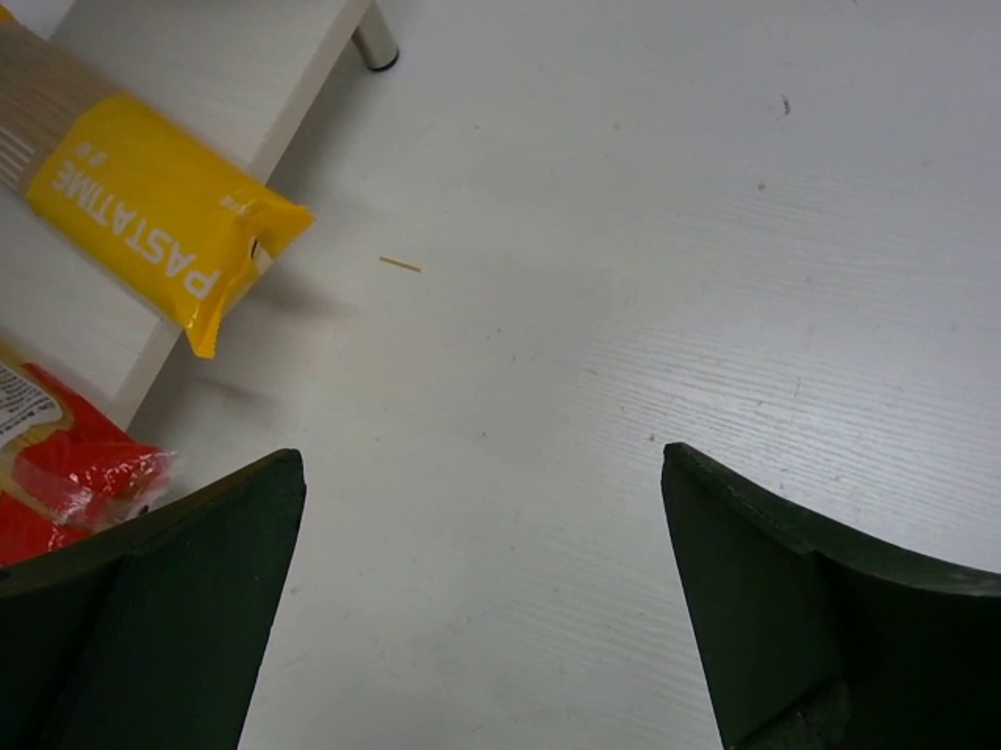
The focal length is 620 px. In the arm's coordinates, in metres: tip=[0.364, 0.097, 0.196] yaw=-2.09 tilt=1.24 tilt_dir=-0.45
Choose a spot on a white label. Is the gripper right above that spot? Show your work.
White label: pixel (25, 405)
Where the gripper would land: (565, 536)
Gap right in the image ≈ -0.229 m
Gap up in the image ≈ 0.054 m
Image right, in the arm's axes = (cos(yaw), sin(yaw)) = (cos(-2.09), sin(-2.09)) = (-0.496, -0.868)
Image up, in the arm's axes = (-sin(yaw), cos(yaw)) = (0.868, -0.496)
Move = gap right × image right + gap up × image up = -0.229 × (-0.496, -0.868) + 0.054 × (0.868, -0.496) = (0.160, 0.172) m
New position = tip + move = (0.364, 0.097) + (0.160, 0.172) = (0.524, 0.269) m
Distance to move = √(0.160² + 0.172²) = 0.235 m
Lined up (within 0.02 m)? 0.235 ≥ 0.02, so no
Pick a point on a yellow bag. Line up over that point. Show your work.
Yellow bag: pixel (185, 227)
Where the gripper would land: (565, 536)
Gap right in the image ≈ -0.155 m
Gap up in the image ≈ 0.132 m
Image right, in the arm's axes = (cos(yaw), sin(yaw)) = (cos(-2.09), sin(-2.09)) = (-0.496, -0.868)
Image up, in the arm's axes = (-sin(yaw), cos(yaw)) = (0.868, -0.496)
Move = gap right × image right + gap up × image up = -0.155 × (-0.496, -0.868) + 0.132 × (0.868, -0.496) = (0.191, 0.069) m
New position = tip + move = (0.364, 0.097) + (0.191, 0.069) = (0.555, 0.166) m
Distance to move = √(0.191² + 0.069²) = 0.203 m
Lined up to begin with (within 0.02 m)? 0.203 ≥ 0.02, so no
